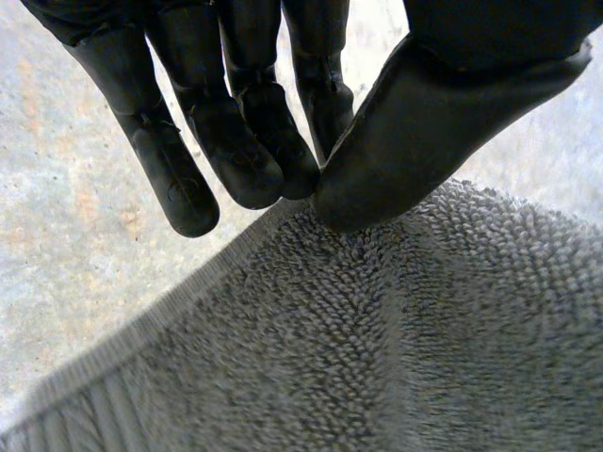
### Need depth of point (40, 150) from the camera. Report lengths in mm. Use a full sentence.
Point (40, 150) sits 523 millimeters from the camera.

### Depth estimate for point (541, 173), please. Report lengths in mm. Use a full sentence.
In this image, the depth of point (541, 173) is roughly 788 millimeters.

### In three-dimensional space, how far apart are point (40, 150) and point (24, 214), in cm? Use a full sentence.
From point (40, 150) to point (24, 214) it is 9.4 centimeters.

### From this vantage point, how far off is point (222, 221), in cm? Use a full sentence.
In camera coordinates, point (222, 221) has a depth of 58.2 centimeters.

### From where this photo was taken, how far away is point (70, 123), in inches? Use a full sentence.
The distance from the camera to point (70, 123) is 21.1 inches.

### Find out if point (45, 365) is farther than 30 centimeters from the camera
yes

